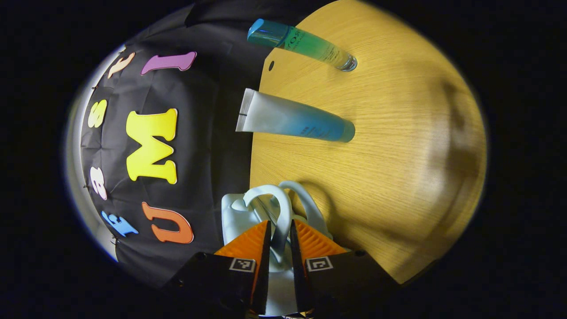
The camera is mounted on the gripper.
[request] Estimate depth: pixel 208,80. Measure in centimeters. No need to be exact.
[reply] 43 cm.
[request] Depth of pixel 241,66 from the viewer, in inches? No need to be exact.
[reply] 18 in.
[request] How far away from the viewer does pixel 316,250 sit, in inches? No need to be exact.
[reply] 3 in.
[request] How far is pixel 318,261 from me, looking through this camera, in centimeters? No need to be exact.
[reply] 6 cm.
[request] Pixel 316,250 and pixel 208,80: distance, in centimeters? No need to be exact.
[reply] 66 cm.
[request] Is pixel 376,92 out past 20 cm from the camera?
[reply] No.
